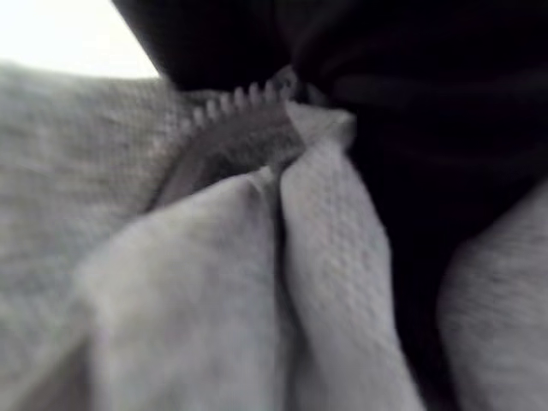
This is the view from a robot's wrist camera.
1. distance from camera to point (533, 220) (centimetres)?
5.7 cm
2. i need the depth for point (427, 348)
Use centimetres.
6.8 cm
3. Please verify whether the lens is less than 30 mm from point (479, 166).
nope
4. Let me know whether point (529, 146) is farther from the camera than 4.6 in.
nope
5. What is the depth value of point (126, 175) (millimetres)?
89 mm
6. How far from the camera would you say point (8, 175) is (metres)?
0.091 m
